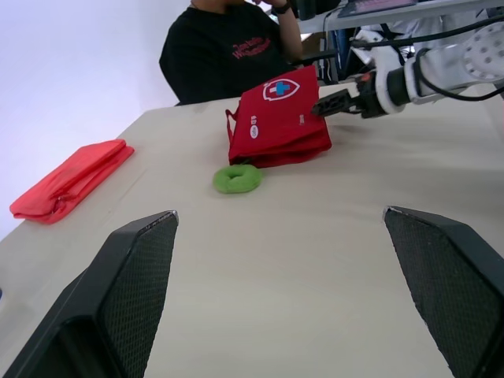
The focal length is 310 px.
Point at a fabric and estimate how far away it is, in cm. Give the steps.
Location: (48, 202)
Edges: (27, 218), (124, 140)
Size in the image = √((124 - 27)² + (218 - 140)²) = 124 px
Physical size ≈ 22.8 cm
Depth = focal length · physical size / size in the image = 310 · 22.8 / 124 = 57.0 cm
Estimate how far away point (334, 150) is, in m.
0.46
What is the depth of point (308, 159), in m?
0.46
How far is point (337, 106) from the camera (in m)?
0.45
